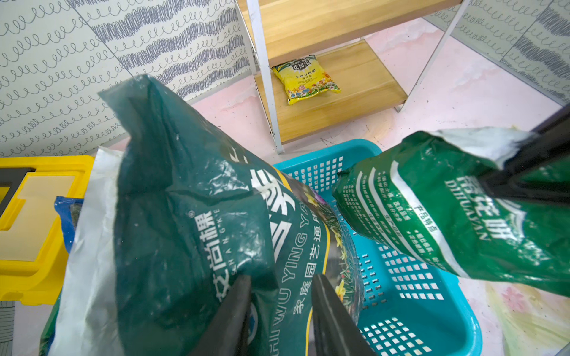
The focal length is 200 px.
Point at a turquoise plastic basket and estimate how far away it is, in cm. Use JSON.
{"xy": [418, 318], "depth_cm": 26.2}
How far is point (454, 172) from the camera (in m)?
0.125
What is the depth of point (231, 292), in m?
0.080
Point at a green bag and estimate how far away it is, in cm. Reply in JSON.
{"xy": [410, 197], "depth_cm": 14.0}
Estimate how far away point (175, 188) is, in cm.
9.5
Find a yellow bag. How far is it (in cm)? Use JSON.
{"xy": [305, 79], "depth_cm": 42.3}
